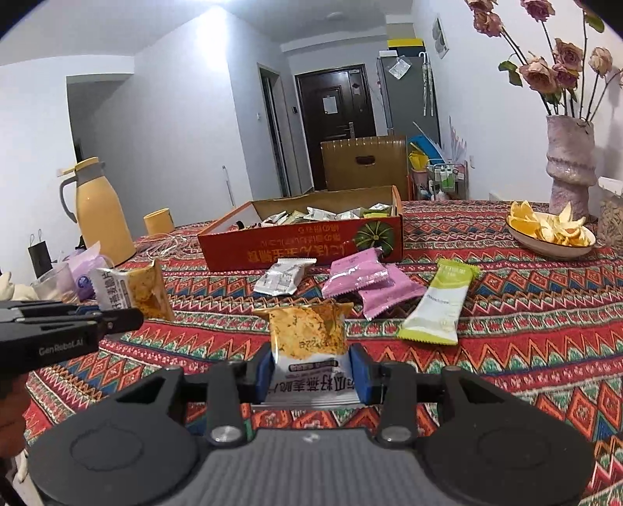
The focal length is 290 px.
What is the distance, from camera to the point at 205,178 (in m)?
2.897

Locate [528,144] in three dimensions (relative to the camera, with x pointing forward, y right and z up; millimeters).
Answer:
(775, 816, 519)

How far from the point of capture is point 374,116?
4.077m

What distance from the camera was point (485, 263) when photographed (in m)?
0.358

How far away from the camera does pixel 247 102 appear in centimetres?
271.7

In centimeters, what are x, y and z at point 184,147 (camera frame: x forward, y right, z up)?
(276.0, -143.2, 149.6)

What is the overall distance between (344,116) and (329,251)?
4.641 m

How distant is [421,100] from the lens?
7.905 ft

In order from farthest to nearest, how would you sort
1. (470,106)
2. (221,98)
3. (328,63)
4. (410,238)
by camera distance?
1. (328,63)
2. (221,98)
3. (470,106)
4. (410,238)

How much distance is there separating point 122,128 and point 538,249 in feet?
13.779

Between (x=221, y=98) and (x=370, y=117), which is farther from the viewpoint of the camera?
(x=370, y=117)

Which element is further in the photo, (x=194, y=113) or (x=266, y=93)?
(x=266, y=93)

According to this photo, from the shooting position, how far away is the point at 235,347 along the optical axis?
292 mm

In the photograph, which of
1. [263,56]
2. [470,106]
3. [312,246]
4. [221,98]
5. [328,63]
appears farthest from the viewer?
[328,63]

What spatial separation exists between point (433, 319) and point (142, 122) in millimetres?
3829

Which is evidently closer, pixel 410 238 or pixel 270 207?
pixel 410 238

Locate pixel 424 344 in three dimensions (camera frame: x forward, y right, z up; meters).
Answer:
(0.250, 0.103, -0.059)

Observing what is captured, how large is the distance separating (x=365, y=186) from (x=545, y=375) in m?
1.175

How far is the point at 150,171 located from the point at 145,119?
67.7cm

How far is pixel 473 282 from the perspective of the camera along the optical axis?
12.66 inches

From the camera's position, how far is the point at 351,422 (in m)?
0.192

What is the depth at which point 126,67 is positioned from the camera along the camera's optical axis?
2248 mm

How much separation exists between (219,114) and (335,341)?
311.5 centimetres
